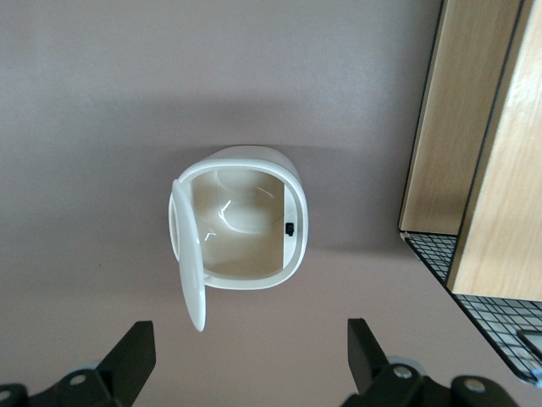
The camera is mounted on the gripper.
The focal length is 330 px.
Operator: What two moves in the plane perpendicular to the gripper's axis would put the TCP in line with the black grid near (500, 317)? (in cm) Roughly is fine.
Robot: To line the gripper up with the black grid near (500, 317) in its own frame, it should move 20 cm to the right and 5 cm down.
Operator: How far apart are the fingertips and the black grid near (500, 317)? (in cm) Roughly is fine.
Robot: About 23 cm.
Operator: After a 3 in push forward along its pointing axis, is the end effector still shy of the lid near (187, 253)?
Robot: yes
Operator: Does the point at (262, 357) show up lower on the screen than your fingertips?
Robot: Yes.
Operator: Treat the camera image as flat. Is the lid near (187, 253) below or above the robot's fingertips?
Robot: The lid near (187, 253) appears above the robot's fingertips in the camera image.
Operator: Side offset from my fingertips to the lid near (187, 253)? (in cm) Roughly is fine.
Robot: Roughly 6 cm to the left for the lid near (187, 253).
